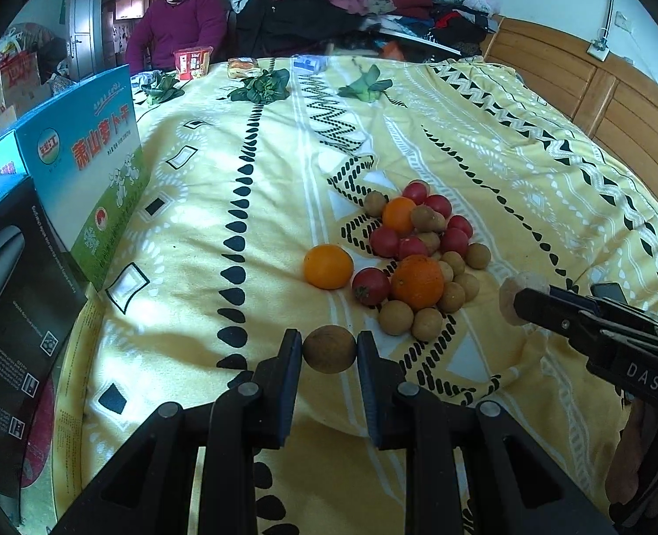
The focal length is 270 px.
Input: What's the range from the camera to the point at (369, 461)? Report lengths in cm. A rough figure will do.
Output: 11 cm
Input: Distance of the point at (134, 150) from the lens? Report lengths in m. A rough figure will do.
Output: 0.21 m
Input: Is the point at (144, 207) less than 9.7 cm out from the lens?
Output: no
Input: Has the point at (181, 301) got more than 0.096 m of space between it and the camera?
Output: yes
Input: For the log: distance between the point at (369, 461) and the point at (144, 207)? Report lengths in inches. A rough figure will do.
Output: 11 in
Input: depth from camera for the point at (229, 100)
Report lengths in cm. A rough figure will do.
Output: 44 cm
